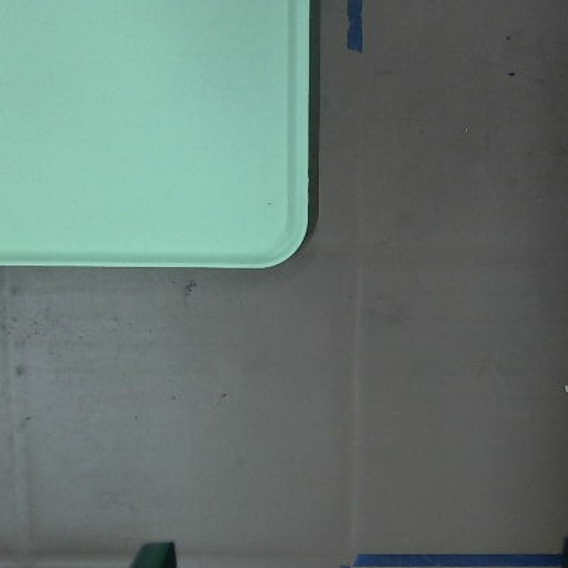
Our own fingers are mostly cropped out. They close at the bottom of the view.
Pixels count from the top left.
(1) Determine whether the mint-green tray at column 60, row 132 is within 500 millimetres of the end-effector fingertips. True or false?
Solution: true
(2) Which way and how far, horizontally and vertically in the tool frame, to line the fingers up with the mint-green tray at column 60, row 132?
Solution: 191 millimetres left and 163 millimetres up
